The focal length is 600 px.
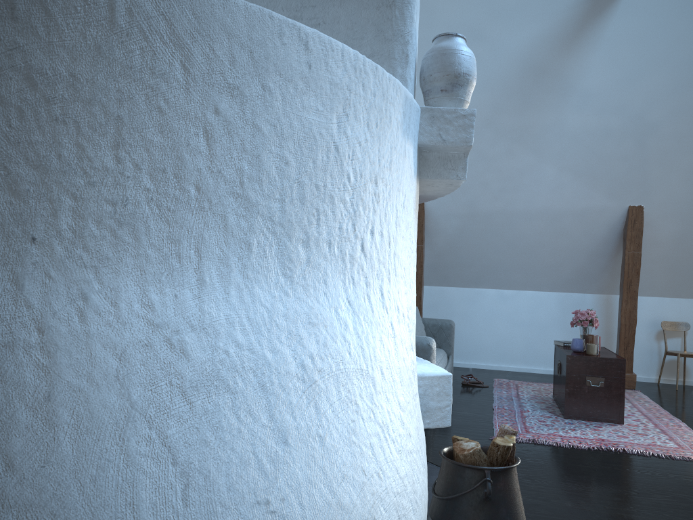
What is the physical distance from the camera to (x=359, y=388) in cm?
141

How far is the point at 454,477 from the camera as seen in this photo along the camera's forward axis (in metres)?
2.34

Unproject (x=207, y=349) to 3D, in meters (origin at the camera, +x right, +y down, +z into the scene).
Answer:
(-0.26, 0.17, 1.14)

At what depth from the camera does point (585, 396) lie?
457cm

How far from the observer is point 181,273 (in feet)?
3.89

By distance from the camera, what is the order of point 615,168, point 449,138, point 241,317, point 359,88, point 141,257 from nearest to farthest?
1. point 141,257
2. point 241,317
3. point 359,88
4. point 449,138
5. point 615,168

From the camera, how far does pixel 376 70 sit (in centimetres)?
164

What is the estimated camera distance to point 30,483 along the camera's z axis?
0.89 m

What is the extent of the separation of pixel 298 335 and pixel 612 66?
5032mm

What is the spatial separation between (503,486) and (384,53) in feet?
5.45

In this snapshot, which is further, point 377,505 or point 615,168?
point 615,168

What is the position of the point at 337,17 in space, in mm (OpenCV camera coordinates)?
(-32, -840, 2083)

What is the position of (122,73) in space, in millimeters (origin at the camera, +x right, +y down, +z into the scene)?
(-428, -357, 1148)

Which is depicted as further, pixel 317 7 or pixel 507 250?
pixel 507 250

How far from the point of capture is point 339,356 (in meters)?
1.38

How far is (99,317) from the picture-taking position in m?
1.07

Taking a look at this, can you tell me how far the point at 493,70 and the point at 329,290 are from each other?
184 inches

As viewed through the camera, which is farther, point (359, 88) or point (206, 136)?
point (359, 88)

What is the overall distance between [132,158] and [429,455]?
9.20 ft

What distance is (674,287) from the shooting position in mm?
6580

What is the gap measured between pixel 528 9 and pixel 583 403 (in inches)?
130

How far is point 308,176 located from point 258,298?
33 cm

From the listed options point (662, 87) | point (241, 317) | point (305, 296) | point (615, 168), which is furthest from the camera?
point (615, 168)
